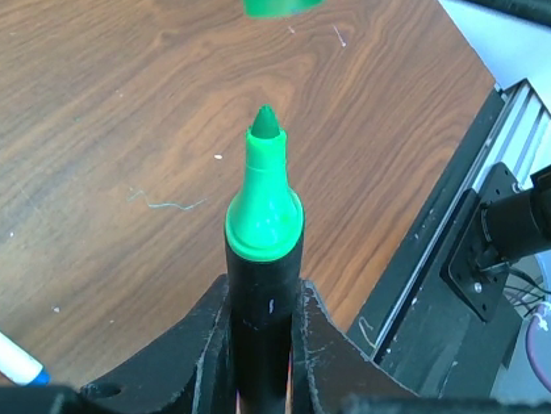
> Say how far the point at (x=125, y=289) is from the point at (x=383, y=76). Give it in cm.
34.8 centimeters.
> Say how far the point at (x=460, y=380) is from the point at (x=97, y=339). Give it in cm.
30.4 centimeters.
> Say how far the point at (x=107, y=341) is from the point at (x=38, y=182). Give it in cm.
9.8 centimeters.
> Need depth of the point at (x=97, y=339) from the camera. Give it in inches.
11.3 inches.
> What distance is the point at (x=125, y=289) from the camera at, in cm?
30.3 centimeters.
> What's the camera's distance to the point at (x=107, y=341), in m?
0.288 meters.
